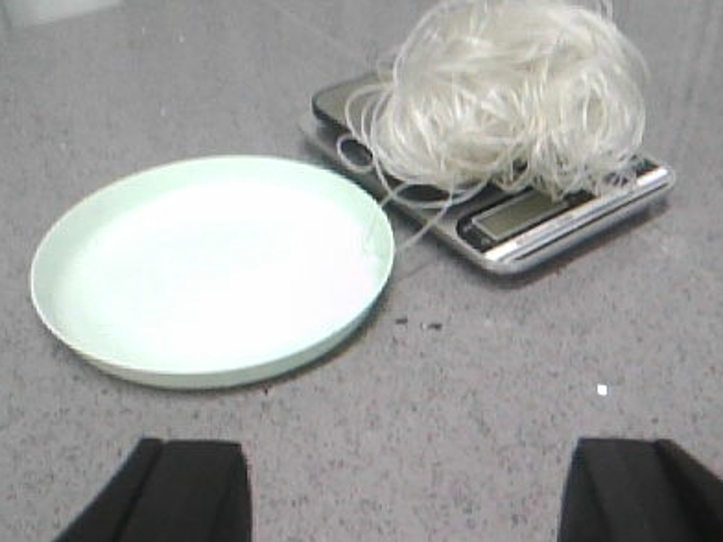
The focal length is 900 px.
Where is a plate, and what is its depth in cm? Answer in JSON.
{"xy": [220, 271], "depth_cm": 47.7}
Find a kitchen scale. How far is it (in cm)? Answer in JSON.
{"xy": [508, 235], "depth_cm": 47.7}
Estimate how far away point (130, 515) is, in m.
0.095
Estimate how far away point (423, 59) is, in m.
0.510
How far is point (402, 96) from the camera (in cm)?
48.9
